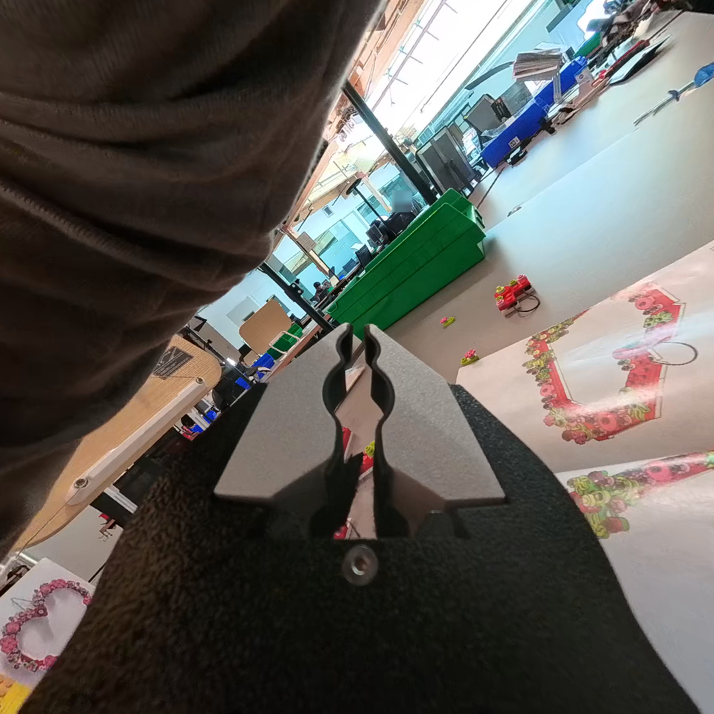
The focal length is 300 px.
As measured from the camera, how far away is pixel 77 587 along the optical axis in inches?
14.77

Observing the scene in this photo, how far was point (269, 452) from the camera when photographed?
7.3 cm

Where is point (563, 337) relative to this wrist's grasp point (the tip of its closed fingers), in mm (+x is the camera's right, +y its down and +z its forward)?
(141, 2, 53)

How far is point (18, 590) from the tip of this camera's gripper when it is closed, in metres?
0.487

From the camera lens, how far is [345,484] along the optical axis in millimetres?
254

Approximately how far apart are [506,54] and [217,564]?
708.7cm

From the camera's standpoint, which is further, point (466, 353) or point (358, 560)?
point (466, 353)

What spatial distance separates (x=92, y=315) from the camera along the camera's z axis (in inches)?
3.48

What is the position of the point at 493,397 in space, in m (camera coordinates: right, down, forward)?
(0.096, 0.029, 0.212)

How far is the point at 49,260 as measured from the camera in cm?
7.5

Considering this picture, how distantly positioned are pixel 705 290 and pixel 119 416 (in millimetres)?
577

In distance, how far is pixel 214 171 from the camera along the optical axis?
0.249 feet

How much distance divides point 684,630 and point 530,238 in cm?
40.0

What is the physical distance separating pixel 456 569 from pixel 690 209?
301 mm

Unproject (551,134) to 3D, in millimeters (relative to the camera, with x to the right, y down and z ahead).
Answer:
(706, -810, 1088)

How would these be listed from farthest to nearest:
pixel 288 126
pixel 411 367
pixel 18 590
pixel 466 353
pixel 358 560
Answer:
pixel 18 590, pixel 466 353, pixel 411 367, pixel 288 126, pixel 358 560

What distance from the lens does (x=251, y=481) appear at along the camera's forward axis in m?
0.067

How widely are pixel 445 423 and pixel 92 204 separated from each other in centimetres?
10.4

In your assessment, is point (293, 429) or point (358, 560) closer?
point (358, 560)

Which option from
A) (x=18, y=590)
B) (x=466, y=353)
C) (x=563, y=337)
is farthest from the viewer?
(x=18, y=590)

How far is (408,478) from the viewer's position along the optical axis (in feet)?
0.222

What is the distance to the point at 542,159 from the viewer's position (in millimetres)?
864

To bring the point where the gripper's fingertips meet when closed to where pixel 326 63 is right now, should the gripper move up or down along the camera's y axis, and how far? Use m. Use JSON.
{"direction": "up", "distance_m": 0.055}

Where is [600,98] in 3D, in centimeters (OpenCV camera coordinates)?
(75.5, -80.1, 92.9)

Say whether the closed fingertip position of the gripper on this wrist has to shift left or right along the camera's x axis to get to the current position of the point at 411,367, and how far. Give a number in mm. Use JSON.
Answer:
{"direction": "right", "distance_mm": 19}

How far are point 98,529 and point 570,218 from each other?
508.8cm
